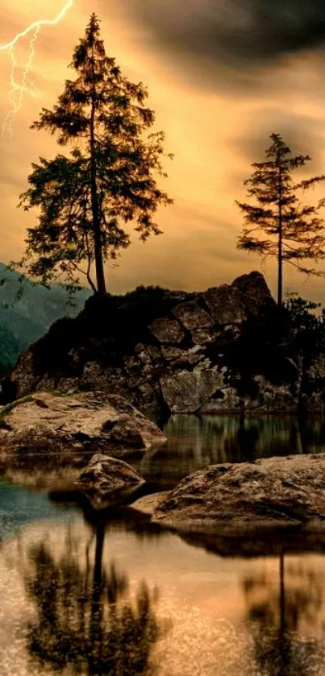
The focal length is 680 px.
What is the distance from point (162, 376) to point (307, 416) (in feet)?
27.4

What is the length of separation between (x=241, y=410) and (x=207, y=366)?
10.3ft

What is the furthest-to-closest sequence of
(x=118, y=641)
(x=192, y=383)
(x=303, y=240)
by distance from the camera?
(x=303, y=240) → (x=192, y=383) → (x=118, y=641)

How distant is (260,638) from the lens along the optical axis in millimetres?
4590

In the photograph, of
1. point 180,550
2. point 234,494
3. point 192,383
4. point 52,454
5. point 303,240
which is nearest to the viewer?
point 180,550

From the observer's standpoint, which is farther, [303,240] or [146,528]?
[303,240]

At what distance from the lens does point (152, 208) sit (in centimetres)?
4391

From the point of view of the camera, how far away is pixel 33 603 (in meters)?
5.25

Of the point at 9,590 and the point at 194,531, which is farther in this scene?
the point at 194,531

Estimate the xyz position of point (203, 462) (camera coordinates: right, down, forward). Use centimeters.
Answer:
(86, 259, 1408)

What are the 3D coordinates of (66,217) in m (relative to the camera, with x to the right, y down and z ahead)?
(-6.00, -7.56, 42.22)

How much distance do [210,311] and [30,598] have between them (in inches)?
1406

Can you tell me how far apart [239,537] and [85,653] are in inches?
138

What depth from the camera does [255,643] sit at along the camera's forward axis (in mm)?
4508

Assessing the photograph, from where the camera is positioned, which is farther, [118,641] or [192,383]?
[192,383]

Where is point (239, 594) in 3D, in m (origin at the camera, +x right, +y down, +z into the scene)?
(0.63, 2.10, 5.54)

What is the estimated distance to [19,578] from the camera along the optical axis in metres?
5.95

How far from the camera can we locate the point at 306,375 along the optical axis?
3866 centimetres

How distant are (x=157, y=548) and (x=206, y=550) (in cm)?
50

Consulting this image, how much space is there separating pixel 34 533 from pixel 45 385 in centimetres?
2963

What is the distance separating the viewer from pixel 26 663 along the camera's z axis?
418 cm

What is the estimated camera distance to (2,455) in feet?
51.6

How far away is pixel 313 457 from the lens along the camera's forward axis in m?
10.2
